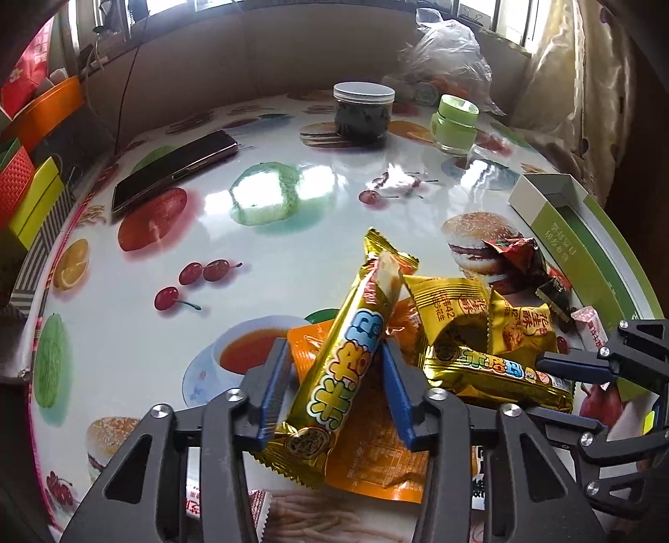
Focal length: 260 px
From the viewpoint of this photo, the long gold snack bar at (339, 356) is 4.0 inches away.
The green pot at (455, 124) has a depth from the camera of 9.0 inches.
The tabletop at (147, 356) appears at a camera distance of 5.0 inches.
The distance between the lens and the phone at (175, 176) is 8.7 inches.
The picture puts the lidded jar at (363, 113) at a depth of 9.3 inches.
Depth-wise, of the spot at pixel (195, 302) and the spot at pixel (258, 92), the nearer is the spot at pixel (195, 302).
